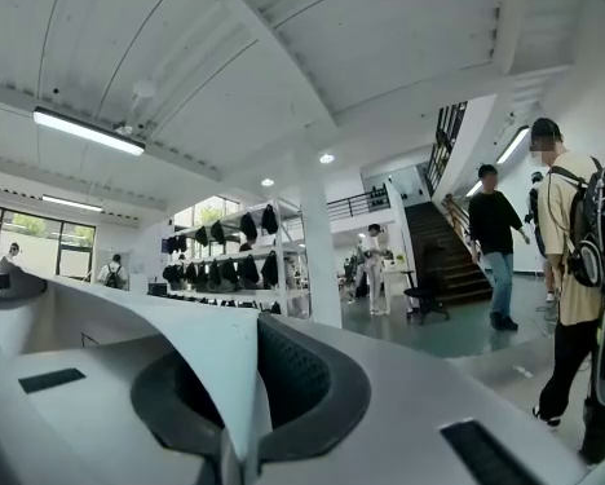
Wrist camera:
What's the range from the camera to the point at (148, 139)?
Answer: I'd say 1.69 m.
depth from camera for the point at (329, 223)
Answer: The camera is 2.13 m from the point at (329, 223).
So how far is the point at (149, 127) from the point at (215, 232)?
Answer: The distance is about 1.45 m.
